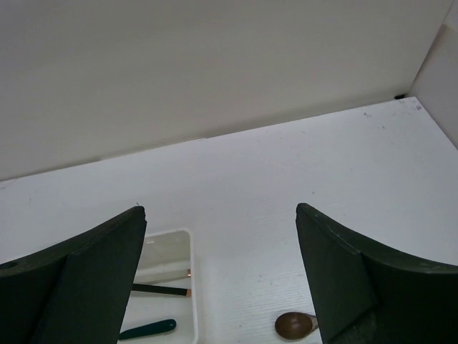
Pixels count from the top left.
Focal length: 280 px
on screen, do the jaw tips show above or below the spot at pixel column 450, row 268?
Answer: above
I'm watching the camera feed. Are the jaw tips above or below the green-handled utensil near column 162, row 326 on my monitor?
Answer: above
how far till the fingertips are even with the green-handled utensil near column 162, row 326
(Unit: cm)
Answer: 0.6
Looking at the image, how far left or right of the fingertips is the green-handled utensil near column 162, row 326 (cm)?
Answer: left: 8.7
